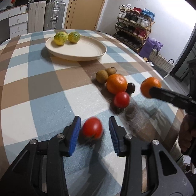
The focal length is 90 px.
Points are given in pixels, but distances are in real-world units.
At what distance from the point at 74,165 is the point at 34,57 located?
33.8 centimetres

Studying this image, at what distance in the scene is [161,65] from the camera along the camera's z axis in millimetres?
1126

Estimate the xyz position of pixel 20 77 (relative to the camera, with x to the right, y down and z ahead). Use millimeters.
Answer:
(-208, -54, 181)

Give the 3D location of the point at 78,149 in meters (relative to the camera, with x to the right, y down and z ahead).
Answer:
(-0.032, 0.086, 0.134)

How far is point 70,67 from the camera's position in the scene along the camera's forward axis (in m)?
0.256

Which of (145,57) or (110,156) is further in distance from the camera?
(145,57)

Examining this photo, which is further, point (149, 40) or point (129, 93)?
point (149, 40)

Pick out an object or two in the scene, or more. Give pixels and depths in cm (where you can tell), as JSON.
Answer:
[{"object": "round table", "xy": [13, 84]}, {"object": "shoe rack", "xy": [134, 19], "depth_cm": 135.6}, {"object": "red tomato", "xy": [92, 130], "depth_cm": 12.9}, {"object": "cream plate", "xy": [81, 51], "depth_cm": 32.9}]

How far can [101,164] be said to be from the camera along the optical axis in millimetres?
128

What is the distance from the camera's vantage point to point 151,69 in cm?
46.9

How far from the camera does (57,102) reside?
6.95 inches

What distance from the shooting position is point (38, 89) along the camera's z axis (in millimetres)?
180

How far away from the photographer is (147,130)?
0.648 ft

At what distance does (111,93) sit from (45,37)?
467mm

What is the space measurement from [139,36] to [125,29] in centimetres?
44.4

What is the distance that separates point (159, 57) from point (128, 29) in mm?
1177

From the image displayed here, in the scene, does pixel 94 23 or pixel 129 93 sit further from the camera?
pixel 94 23

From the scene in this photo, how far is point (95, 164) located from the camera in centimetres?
12.6
